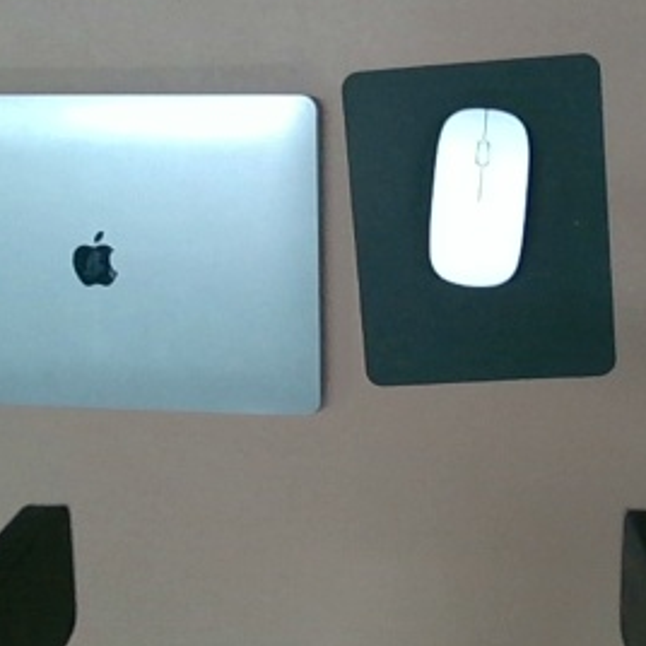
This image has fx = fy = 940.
How wide is the white mouse at [480, 150], so I know how far to open the claw? [centimeters]
5.8

Estimate how far from the lens the white mouse at [480, 150] is. [centimeters]
58.0

Next: overall length of the white mouse at [480, 150]. [centimeters]
11.1

